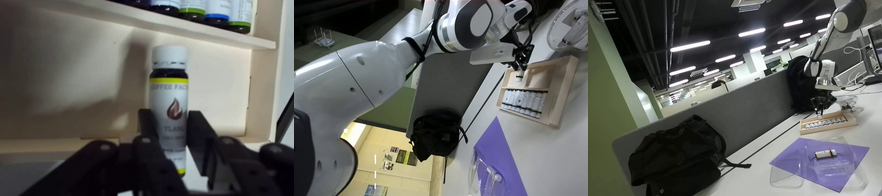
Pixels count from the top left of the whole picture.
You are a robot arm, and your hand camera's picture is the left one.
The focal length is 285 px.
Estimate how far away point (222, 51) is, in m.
0.240
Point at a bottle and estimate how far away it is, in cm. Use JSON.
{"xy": [168, 100], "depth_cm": 16.1}
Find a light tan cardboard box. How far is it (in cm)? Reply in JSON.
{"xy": [97, 10], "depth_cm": 16.8}
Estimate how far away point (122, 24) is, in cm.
19.5
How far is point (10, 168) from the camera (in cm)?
17.0
